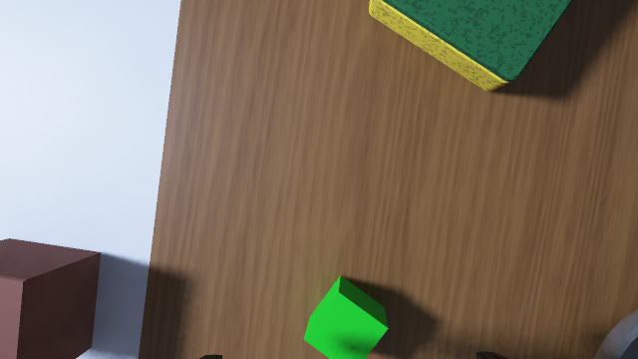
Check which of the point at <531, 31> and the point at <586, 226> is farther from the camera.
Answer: The point at <586, 226>
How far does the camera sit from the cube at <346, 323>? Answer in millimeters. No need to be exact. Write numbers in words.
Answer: One hundred eighty-three millimetres
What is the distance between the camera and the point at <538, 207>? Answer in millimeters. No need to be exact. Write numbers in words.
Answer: Two hundred millimetres
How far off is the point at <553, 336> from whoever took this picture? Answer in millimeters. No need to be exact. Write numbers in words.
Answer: Two hundred two millimetres
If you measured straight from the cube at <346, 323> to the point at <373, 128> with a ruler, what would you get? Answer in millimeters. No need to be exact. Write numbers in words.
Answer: Ninety-two millimetres
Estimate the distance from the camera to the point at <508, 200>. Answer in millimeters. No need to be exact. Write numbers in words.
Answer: Two hundred one millimetres
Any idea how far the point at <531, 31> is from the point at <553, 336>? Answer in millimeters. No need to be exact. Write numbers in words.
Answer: One hundred forty-three millimetres
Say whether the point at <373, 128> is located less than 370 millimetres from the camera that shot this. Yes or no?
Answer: Yes
